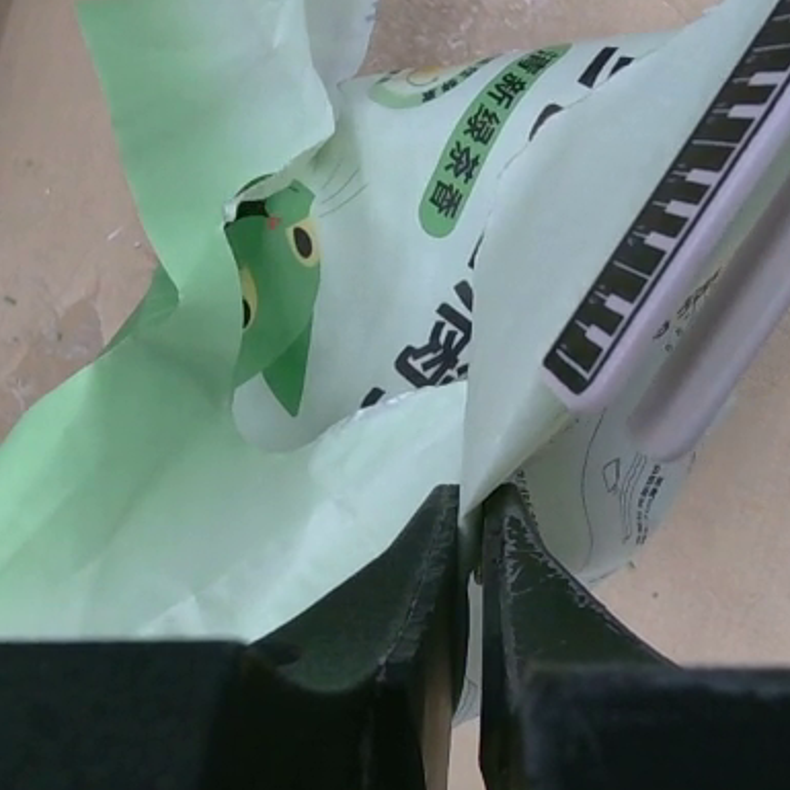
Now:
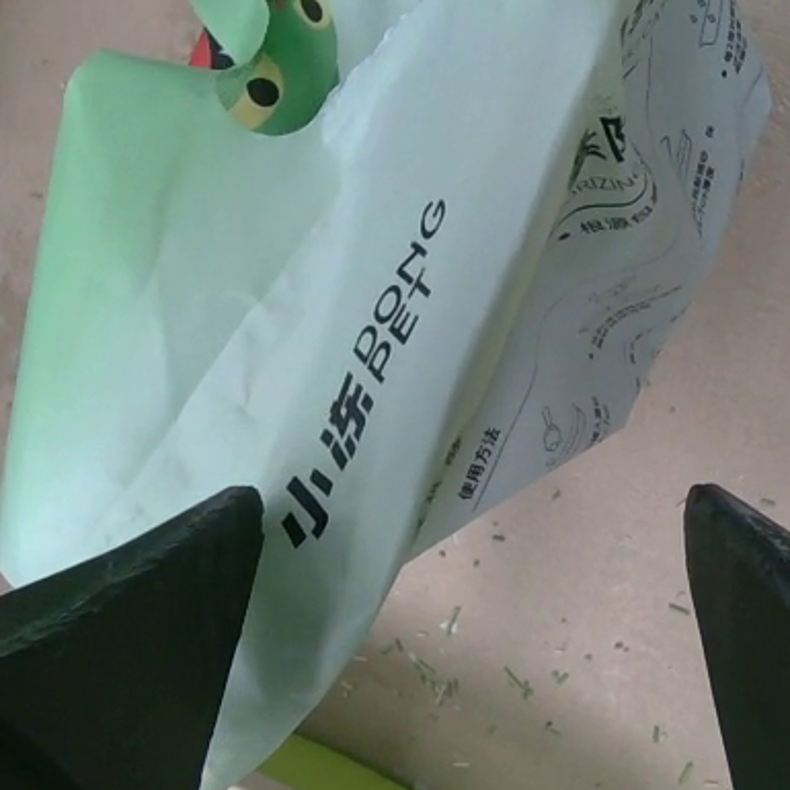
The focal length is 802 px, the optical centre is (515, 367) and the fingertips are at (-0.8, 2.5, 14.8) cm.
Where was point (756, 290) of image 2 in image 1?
[745, 487]
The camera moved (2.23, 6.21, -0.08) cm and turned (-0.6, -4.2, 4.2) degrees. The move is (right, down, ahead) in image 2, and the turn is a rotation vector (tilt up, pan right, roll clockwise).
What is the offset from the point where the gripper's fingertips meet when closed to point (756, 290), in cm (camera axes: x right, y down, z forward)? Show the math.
Match in image 1: (745, 487)
Lens distortion: small
With the camera's turn undone = (745, 487) rotated by (0.6, 4.2, -4.2) degrees = (818, 462)
Parallax in y = 462 - 290 = 172 px
Pixels from centre = 462 - 367 = 95 px
Depth = (focal length * move down - pixels from centre * move ahead) / parallax = (802 * 6.21 - 95 * (-0.08)) / 172 = (4980.42 - (-7.6)) / 172 = 4988.02 / 172 = 29.0 cm
Right of the camera = (x - centre x) * depth / focal length = (756 - 515) * 29.0 / 802 = 8.7 cm
Down from the camera = (y - centre y) * depth / focal length = (290 - 367) * 29.0 / 802 = -2.8 cm
Offset = (right, down, depth) - fingertips = (8.7, -2.8, 29.0) - (-0.8, 2.5, 14.8) = (9.5, -5.3, 14.2) cm
Between the fingers? no
